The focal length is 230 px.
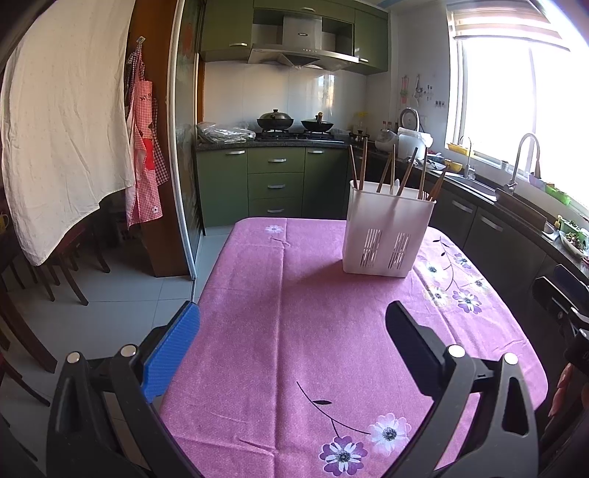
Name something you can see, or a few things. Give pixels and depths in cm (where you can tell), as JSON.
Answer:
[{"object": "white cloth", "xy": [63, 147]}, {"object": "pink flowered tablecloth", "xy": [313, 331], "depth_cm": 29.2}, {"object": "white spoon", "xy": [395, 185]}, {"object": "white slotted utensil holder", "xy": [387, 232], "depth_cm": 35.0}]

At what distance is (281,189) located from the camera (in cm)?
188.5

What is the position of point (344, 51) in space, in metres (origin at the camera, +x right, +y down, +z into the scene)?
(0.511, -1.856, 1.591)

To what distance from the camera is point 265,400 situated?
0.20 m

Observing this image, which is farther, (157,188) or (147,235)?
(147,235)

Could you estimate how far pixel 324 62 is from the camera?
161.5 centimetres

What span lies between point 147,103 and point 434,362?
1327mm

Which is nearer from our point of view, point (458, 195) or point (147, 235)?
point (458, 195)

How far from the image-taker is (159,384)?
0.207ft

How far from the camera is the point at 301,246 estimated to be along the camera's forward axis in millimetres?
482

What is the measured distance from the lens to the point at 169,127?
93.0 centimetres

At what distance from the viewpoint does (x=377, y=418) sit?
17.8 cm

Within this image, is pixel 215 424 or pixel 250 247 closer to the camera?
pixel 215 424

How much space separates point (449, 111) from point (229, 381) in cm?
201.4

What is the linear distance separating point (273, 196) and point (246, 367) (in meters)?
1.75

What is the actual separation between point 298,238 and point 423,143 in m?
1.29

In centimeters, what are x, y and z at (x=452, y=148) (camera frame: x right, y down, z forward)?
(121.5, -70.2, 129.6)

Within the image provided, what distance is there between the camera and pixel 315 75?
1.88 meters
